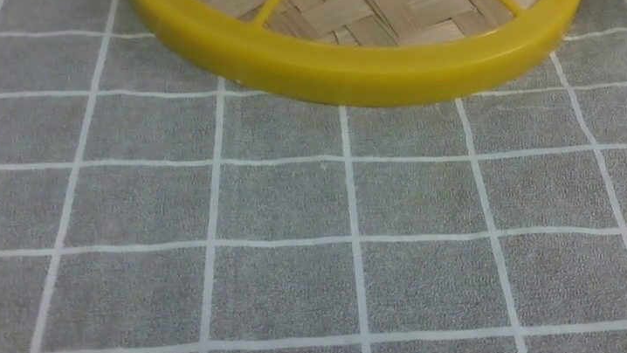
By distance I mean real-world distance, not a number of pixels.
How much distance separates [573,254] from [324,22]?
5.15 inches

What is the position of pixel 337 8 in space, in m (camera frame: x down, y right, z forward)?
(-0.067, 0.010, 0.313)

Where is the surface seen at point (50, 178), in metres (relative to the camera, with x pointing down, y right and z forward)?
(0.001, -0.089, 0.278)

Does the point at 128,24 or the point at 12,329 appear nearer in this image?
the point at 12,329

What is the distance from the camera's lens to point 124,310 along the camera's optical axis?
0.789 feet

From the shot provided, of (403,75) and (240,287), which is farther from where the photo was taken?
(403,75)

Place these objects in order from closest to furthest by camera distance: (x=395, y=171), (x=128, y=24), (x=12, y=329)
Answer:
(x=12, y=329), (x=395, y=171), (x=128, y=24)

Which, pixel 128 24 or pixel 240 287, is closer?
pixel 240 287

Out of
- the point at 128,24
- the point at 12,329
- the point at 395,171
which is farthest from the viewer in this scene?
the point at 128,24

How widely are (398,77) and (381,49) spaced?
13mm

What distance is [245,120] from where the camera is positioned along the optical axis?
0.988 feet

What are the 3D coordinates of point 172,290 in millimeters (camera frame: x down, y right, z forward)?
(35, -43, 245)

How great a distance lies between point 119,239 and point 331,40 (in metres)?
0.11

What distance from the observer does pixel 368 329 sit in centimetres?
23.6

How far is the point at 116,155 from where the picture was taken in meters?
0.29

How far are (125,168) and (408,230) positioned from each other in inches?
3.98

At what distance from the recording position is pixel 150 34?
0.34 m

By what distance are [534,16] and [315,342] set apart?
0.562 ft

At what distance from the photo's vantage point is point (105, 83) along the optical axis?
31.4 cm

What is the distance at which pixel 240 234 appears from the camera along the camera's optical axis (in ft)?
0.86

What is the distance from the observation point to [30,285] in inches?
9.71

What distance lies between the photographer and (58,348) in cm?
23.1

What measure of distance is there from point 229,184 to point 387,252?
0.06m
